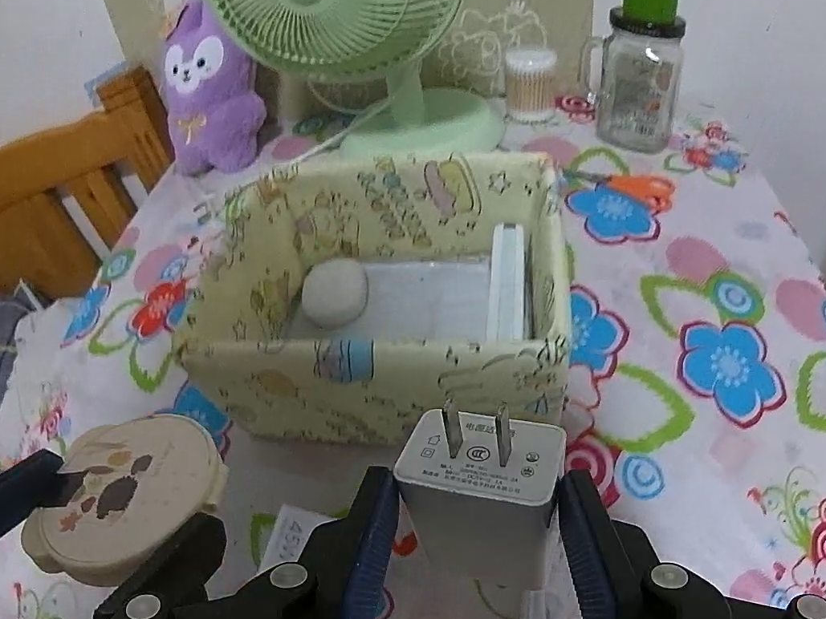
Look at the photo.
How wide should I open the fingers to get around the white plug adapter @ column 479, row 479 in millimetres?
38 millimetres
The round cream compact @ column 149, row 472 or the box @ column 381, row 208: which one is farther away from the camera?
the box
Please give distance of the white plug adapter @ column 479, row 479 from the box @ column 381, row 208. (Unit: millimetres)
250 millimetres
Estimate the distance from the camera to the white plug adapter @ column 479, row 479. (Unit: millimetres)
114 millimetres
